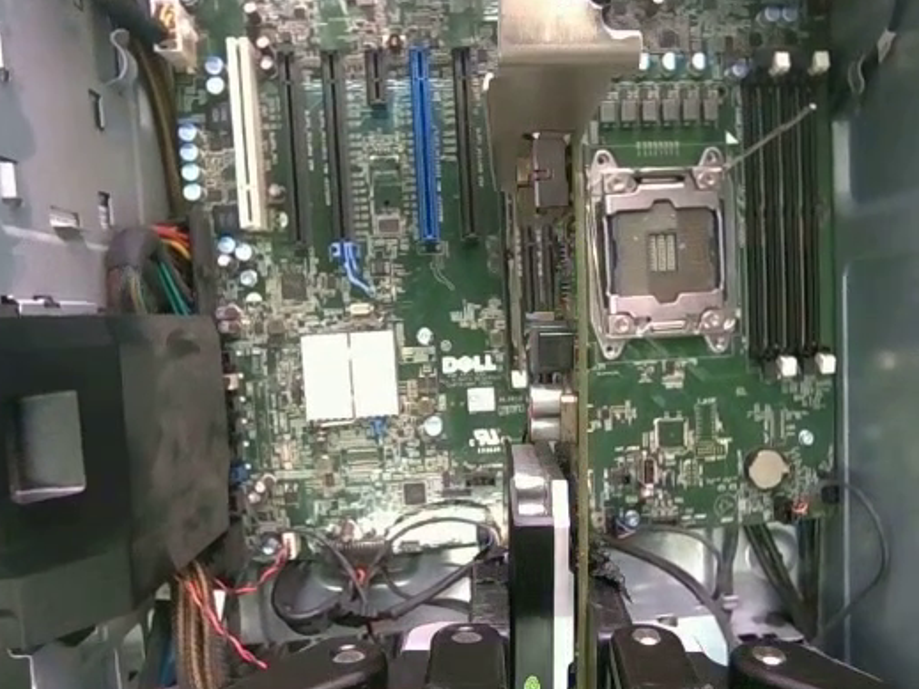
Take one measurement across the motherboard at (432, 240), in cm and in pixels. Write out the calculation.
Real size ≈ 30.3 cm
Edges: (216, 250), (830, 223)
Apparent size = √((830 - 216)² + (250 - 223)²) = 615 px
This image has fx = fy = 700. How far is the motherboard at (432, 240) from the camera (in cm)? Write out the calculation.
Depth = focal length · real size / apparent size = 700 · 30.3 / 615 = 34.5 cm
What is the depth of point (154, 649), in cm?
28.1
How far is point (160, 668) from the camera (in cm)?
28.1
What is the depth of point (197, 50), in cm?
32.4
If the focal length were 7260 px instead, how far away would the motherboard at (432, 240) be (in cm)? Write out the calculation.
Depth = focal length · real size / apparent size = 7260 · 30.3 / 615 = 357.7 cm
